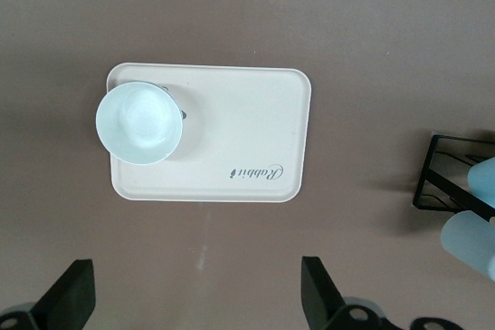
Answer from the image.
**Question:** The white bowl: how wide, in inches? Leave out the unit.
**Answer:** 4.7

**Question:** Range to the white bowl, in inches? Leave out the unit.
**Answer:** 20.7

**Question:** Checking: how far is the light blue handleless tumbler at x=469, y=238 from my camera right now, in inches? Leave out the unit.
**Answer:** 19.1

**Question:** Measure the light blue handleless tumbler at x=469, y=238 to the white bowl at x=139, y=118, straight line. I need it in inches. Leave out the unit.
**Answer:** 19.6

